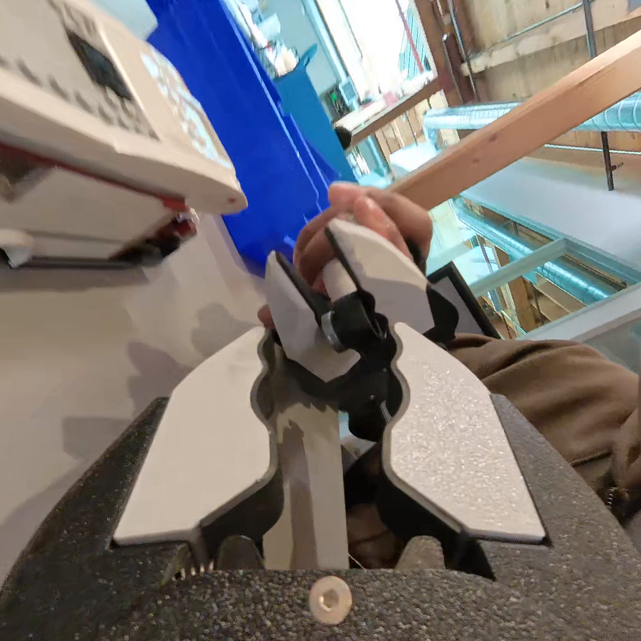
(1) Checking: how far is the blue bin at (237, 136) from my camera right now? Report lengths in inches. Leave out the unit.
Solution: 15.3
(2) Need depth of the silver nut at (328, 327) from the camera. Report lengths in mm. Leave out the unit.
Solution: 139
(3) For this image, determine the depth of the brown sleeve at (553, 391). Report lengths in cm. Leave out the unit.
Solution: 34.2
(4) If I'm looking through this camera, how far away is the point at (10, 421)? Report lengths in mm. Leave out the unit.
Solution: 118
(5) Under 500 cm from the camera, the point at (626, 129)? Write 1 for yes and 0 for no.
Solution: 1
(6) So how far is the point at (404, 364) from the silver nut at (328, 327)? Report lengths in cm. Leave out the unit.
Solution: 4.3
